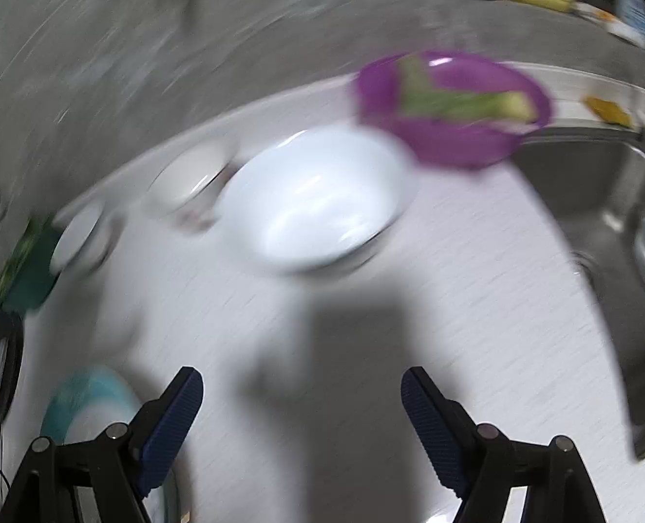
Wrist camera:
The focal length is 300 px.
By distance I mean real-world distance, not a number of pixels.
1. need distance the spot at pixel column 281, row 474 to the spot at pixel column 338, row 287
14.2 cm
2. For this image, determine the depth of the spot at pixel column 379, row 338.
19.7 cm
3. Tell me if the spot at pixel column 256, row 146 is nearer to the camera than 70 cm. (Y/N)
Y
4. Estimate the distance from the camera to the spot at pixel column 229, row 345.
22.1 cm
